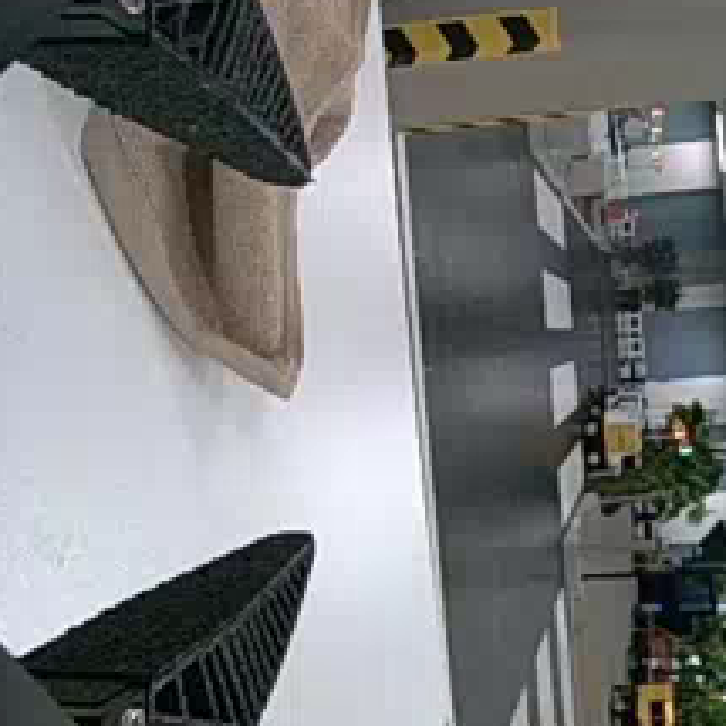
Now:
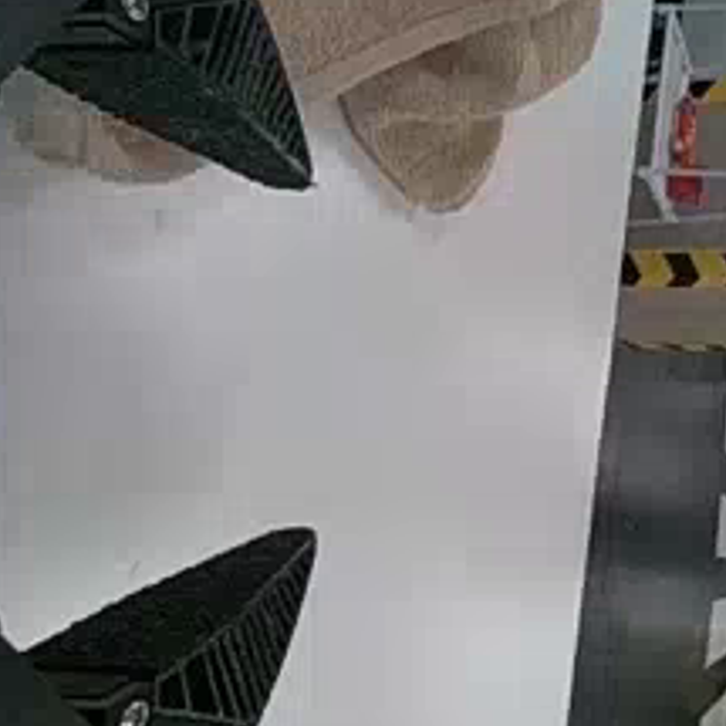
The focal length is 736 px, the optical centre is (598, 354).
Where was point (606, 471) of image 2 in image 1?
[425, 264]
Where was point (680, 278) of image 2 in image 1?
[458, 50]
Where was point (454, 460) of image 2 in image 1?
hidden
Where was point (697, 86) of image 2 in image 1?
out of view
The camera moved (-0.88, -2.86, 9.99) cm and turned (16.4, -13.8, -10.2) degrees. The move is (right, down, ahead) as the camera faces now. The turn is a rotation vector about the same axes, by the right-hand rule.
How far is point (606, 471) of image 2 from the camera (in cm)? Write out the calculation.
Match in image 1: (425, 264)
Lens distortion: small
Without the rotation = (425, 264) rotated by (-16.4, 13.8, 10.2) degrees = (605, 463)
Parallax in y = 463 - 471 = -8 px, too small to triangulate
Depth: about 341.3 cm
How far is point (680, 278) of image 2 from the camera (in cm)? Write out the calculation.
Match in image 1: (458, 50)
Lens distortion: small
Without the rotation = (458, 50) rotated by (-16.4, 13.8, 10.2) degrees = (674, 275)
Parallax in x = 674 - 680 = -6 px, too small to triangulate
Depth: about 229.4 cm
